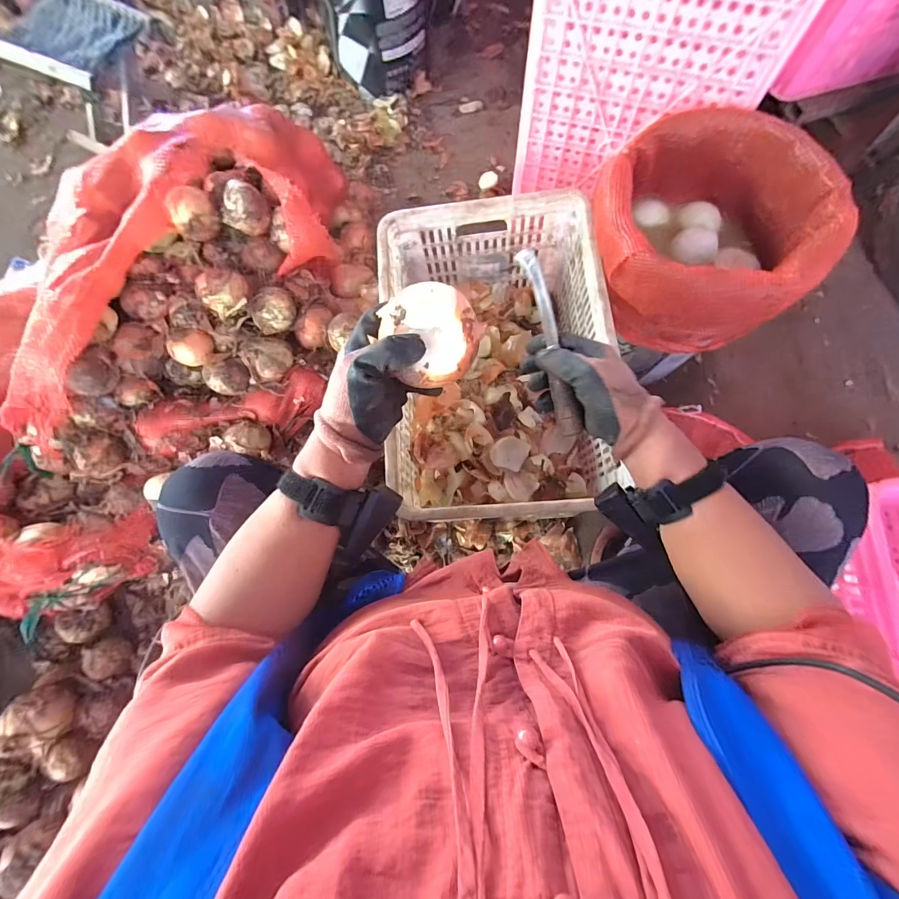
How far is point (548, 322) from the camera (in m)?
0.394
